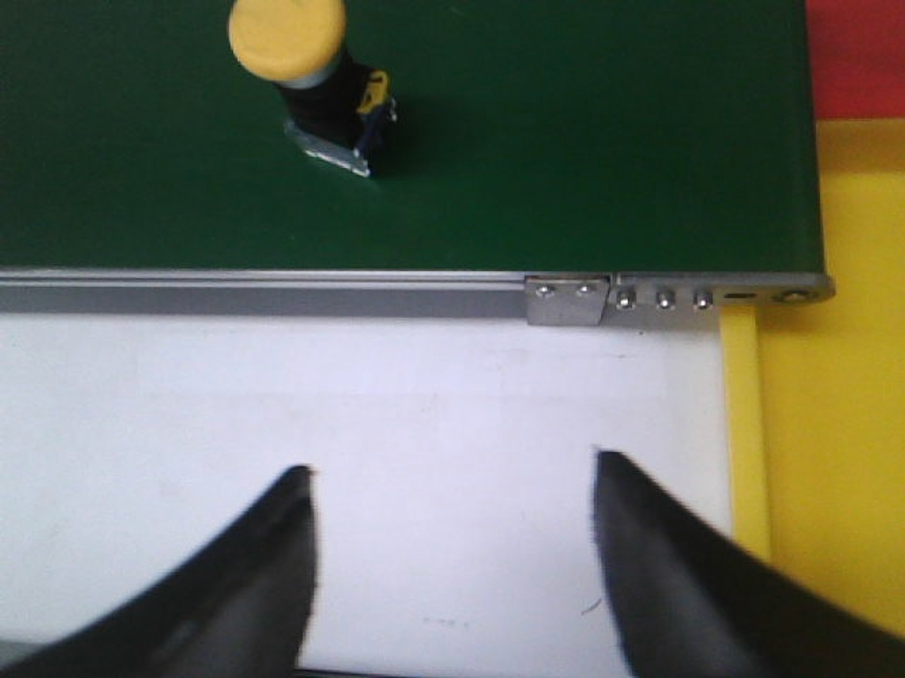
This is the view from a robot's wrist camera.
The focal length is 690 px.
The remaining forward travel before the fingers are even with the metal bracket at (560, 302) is 178 mm.
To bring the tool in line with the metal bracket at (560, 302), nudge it right.
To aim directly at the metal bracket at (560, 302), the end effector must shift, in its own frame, down.
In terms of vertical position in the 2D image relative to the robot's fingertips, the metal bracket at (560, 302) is further up.
